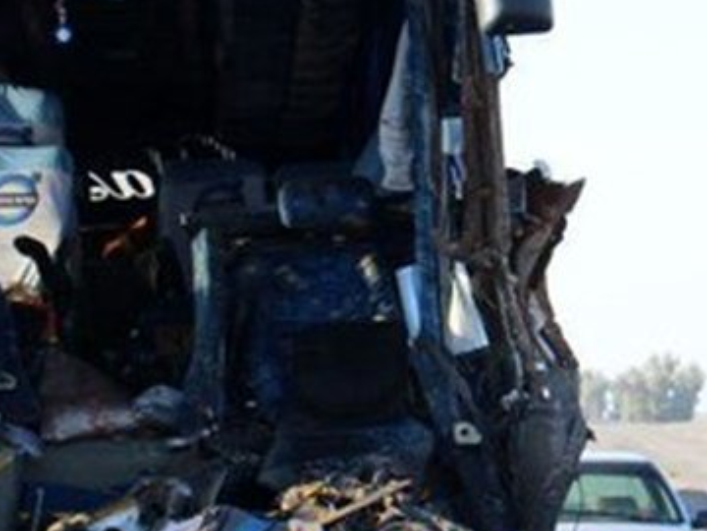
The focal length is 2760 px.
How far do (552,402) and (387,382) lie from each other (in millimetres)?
557

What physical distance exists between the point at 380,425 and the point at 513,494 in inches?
19.3

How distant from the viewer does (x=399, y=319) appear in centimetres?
928

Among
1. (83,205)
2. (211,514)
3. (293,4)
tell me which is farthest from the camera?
(83,205)

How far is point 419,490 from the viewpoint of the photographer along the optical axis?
28.7ft

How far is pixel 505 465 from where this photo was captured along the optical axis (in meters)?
8.98

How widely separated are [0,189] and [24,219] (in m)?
0.14

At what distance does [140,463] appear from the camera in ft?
30.0

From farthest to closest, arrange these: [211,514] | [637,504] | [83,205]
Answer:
[637,504]
[83,205]
[211,514]

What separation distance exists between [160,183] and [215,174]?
0.54 meters

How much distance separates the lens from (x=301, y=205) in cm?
958

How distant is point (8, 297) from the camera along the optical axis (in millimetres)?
10141

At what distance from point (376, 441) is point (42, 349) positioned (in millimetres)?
1559

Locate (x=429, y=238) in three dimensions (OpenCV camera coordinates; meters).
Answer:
(0.24, -0.08, 8.77)

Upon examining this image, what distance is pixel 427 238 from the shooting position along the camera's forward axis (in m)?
8.76

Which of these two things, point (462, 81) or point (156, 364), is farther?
point (156, 364)

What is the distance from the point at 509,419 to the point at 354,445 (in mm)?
512

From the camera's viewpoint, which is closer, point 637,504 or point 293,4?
point 293,4

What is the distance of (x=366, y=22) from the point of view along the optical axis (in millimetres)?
10104

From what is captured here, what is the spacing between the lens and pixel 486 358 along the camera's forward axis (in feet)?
29.9

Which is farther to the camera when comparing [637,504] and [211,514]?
[637,504]

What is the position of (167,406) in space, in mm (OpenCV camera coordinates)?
(-616, 470, 9324)

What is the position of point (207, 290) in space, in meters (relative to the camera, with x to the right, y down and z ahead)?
(-0.50, 0.09, 9.56)
